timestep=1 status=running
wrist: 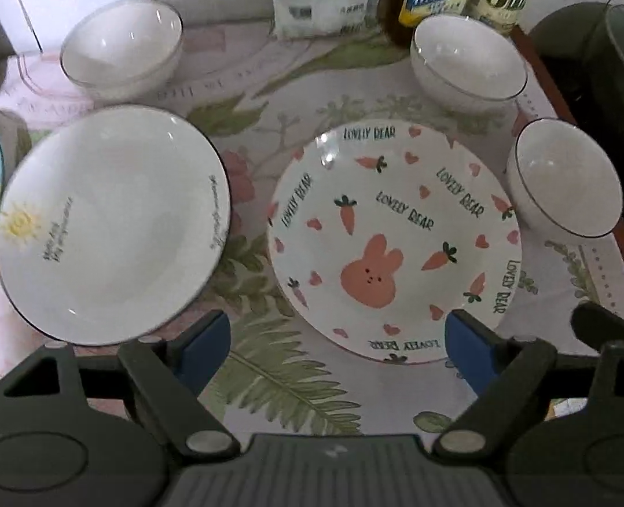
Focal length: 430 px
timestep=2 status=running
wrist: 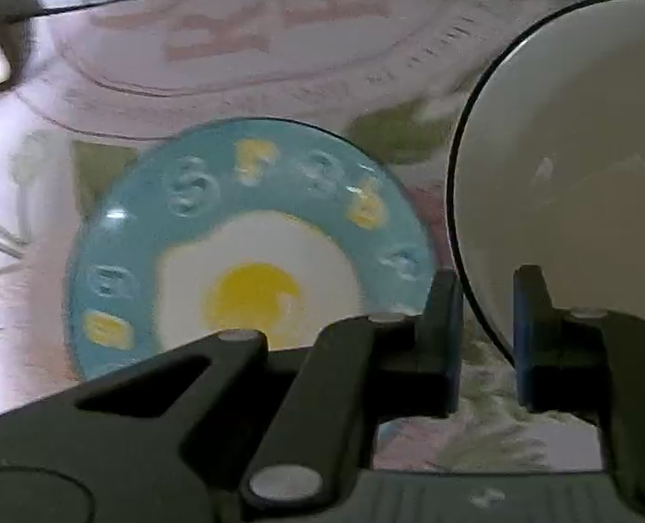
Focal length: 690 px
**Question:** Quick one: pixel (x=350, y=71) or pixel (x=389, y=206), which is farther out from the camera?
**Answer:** Pixel (x=350, y=71) is more distant.

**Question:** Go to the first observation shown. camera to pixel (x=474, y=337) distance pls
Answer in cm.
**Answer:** It's about 11.9 centimeters away.

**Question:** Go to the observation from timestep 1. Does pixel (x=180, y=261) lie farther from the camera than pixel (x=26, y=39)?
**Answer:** No

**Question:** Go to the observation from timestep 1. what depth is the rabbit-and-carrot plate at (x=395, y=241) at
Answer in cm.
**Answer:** Roughly 33.7 centimeters from the viewpoint.

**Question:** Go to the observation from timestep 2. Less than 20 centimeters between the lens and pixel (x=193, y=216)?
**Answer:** No

